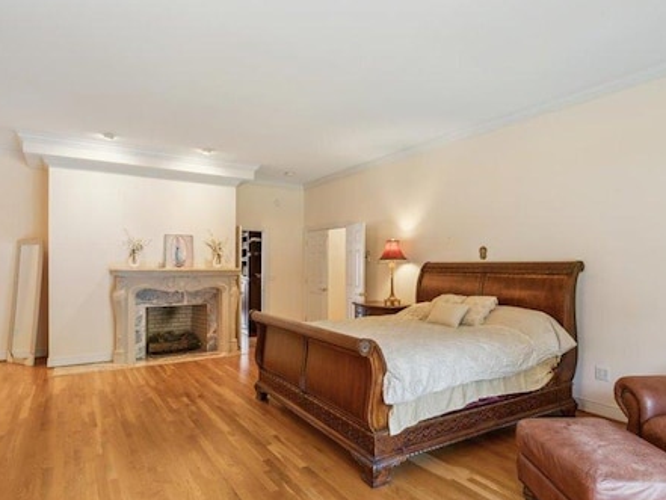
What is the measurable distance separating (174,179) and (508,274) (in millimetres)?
4767

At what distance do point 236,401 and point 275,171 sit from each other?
3.92m

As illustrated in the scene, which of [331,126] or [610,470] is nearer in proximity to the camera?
[610,470]

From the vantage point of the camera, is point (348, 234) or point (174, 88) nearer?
point (174, 88)

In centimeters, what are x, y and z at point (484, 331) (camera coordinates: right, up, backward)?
(124, -67, -333)

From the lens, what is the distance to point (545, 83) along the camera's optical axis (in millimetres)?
3493

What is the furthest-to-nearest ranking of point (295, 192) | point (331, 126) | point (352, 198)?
point (295, 192) → point (352, 198) → point (331, 126)

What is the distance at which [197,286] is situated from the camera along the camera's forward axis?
6181mm

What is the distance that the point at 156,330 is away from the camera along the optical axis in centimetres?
630

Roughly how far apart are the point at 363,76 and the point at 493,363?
2.45 meters

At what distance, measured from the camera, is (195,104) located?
414cm

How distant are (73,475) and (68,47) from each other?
286cm

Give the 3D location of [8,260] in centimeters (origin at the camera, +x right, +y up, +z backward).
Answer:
(-432, -16, -588)

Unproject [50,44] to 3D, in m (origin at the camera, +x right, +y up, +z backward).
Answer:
(-1.93, 1.40, -3.08)

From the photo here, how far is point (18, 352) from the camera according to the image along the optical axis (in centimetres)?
568

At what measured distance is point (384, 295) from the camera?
19.9 feet

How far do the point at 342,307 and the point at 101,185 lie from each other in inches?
160

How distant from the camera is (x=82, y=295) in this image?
5.64 meters

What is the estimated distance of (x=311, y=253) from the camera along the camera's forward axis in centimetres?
768

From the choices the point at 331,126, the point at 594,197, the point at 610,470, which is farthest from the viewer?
the point at 331,126

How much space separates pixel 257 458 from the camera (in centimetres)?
283

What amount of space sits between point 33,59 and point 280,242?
4811 millimetres

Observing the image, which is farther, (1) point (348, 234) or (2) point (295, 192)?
(2) point (295, 192)
